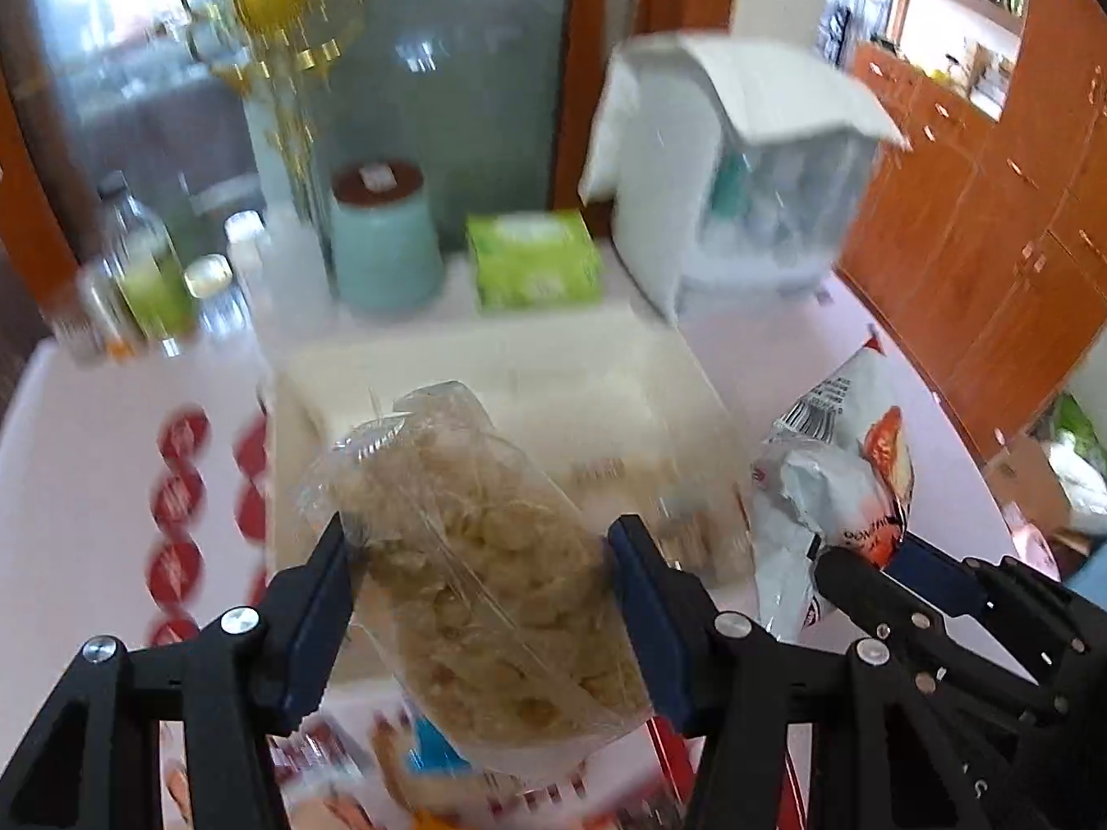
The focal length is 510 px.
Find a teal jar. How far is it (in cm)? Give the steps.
Position in the image: (389, 268)
Edge pixels: (331, 246), (434, 228)
Apparent size = √((434 - 331)² + (246 - 228)²) = 105 px
Actual size ≈ 9.9 cm
Depth = focal length · actual size / apparent size = 510 · 9.9 / 105 = 48.1 cm
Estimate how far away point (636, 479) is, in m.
0.344
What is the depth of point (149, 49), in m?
0.315
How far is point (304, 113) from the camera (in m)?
0.427
